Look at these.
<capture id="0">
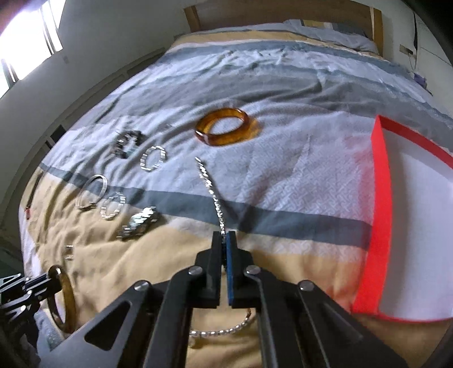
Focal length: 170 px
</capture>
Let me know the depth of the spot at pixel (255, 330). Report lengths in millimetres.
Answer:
86 mm.
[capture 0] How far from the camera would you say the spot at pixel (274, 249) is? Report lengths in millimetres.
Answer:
121 mm.
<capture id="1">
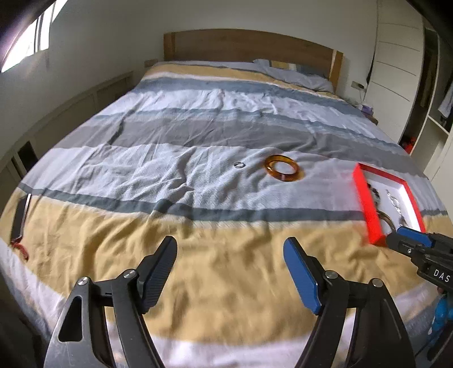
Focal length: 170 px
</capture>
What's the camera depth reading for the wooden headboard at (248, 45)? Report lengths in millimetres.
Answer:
1225 mm.
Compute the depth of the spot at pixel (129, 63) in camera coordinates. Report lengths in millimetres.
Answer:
1309 mm.
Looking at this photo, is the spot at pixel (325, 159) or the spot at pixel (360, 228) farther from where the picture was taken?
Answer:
The spot at pixel (325, 159).
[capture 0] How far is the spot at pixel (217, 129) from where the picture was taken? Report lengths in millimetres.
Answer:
223 mm.
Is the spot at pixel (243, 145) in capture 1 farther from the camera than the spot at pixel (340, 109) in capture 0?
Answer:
Yes.
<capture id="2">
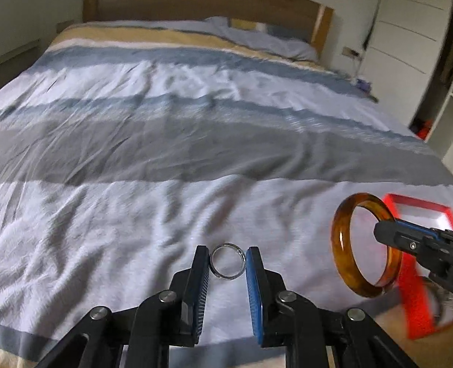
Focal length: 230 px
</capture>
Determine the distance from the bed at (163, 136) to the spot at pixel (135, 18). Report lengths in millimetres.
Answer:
1451 mm.
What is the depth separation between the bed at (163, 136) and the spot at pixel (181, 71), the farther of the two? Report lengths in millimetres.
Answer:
284 mm.
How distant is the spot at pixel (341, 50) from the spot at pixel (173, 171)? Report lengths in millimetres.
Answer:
2044 mm.
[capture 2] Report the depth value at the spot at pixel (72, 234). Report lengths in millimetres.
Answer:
181 mm.
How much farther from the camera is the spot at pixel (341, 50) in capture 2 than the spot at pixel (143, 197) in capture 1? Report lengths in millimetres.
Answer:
1286 mm.
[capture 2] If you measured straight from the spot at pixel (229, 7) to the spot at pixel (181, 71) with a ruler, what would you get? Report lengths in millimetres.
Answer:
1095 mm.
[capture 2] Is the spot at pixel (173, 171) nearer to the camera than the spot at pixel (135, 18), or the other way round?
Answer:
The spot at pixel (173, 171).
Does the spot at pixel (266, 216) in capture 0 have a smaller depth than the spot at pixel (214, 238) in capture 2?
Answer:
Yes.
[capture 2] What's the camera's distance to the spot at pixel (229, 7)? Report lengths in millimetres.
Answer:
1224 mm.
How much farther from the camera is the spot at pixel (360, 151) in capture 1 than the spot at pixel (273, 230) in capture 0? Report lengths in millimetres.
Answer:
330 mm.
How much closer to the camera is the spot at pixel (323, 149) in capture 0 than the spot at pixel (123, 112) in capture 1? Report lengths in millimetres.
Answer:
397 mm.
